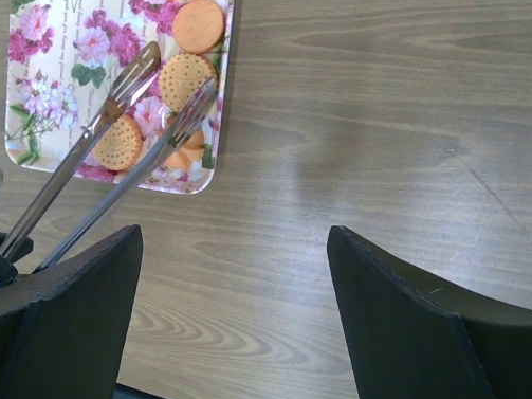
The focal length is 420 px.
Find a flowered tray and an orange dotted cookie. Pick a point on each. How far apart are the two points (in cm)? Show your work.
Flowered tray: at (89, 4), depth ≈ 35.5 cm
Orange dotted cookie: at (183, 75), depth ≈ 32.0 cm
Offset across the image ≈ 11.2 cm
Depth offset = 35.5 - 32.0 = 3.5 cm
Total distance = sqrt(offset across the image^2 + depth offset^2) = sqrt(11.2^2 + 3.5^2) = 11.7 cm
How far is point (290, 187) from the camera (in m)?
0.32
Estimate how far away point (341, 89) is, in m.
0.30
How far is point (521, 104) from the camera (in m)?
0.26
